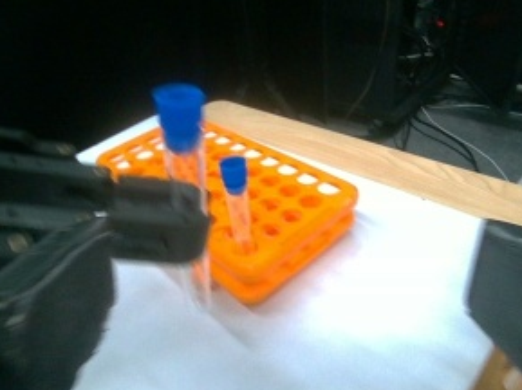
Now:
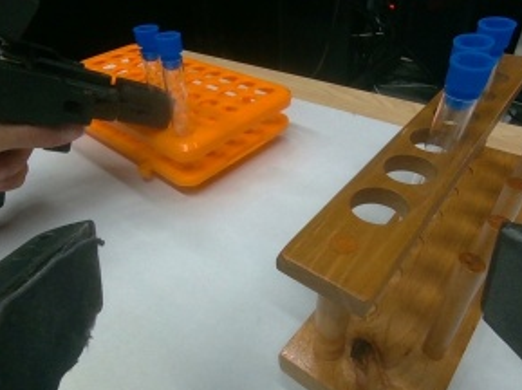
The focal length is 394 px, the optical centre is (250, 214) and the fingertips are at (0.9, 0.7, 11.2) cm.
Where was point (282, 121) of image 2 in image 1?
[349, 219]
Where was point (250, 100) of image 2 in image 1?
[313, 202]
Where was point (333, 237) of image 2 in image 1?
out of view
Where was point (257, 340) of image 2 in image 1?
out of view
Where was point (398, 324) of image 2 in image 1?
out of view
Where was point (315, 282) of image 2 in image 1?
out of view
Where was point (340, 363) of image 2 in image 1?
out of view
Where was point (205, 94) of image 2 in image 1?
[264, 191]
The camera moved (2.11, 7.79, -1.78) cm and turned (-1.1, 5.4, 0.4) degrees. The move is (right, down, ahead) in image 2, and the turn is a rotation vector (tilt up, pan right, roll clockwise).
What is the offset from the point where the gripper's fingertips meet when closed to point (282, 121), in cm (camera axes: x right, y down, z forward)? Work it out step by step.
Same point in image 1: (349, 219)
Lens distortion: small
Without the rotation = (349, 219) rotated by (1.1, -5.4, -0.4) degrees = (310, 211)
Parallax in y = 211 - 121 = 90 px
Pixels from centre = 211 - 214 = -3 px
Depth = (focal length * move down - pixels from centre * move ahead) / parallax = (394 * 7.79 - (-3) * (-1.78)) / 90 = (3069.26 - 5.34) / 90 = 3063.92 / 90 = 34.0 cm
Right of the camera = (x - centre x) * depth / focal length = (282 - 250) * 34.0 / 394 = 2.8 cm
Down from the camera = (y - centre y) * depth / focal length = (121 - 214) * 34.0 / 394 = -8.0 cm
From the fingertips = (right, down, depth) - fingertips = (2.8, -8.0, 34.0) - (0.9, 0.7, 11.2) = (1.9, -8.7, 22.8) cm
Between the fingers? no
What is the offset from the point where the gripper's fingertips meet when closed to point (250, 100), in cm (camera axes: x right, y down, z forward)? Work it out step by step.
Same point in image 1: (313, 202)
Lens distortion: small
Without the rotation = (313, 202) rotated by (1.1, -5.4, -0.4) degrees = (275, 194)
Parallax in y = 194 - 100 = 94 px
Pixels from centre = 194 - 214 = -20 px
Depth = (focal length * move down - pixels from centre * move ahead) / parallax = (394 * 7.79 - (-20) * (-1.78)) / 94 = (3069.26 - 35.6) / 94 = 3033.66 / 94 = 32.3 cm
Right of the camera = (x - centre x) * depth / focal length = (250 - 250) * 32.3 / 394 = 0.0 cm
Down from the camera = (y - centre y) * depth / focal length = (100 - 214) * 32.3 / 394 = -9.3 cm
From the fingertips = (right, down, depth) - fingertips = (0.0, -9.3, 32.3) - (0.9, 0.7, 11.2) = (-0.9, -10.0, 21.1) cm
Between the fingers? no
